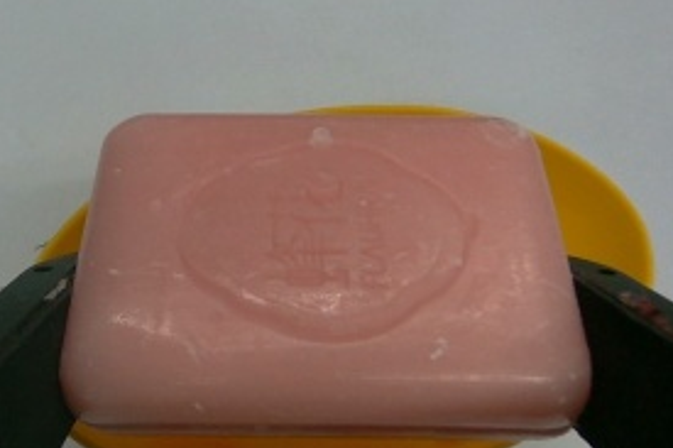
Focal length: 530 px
Operator: How far does the pink soap bar extend at its longest, in meters? Round it.
Robot: 0.07
Operator: Quick one: is the pink soap bar under 0.03 meters wide? (yes/no)
Robot: No
Operator: Depth estimate for the pink soap bar, please. [meters] Round it.
Robot: 0.07
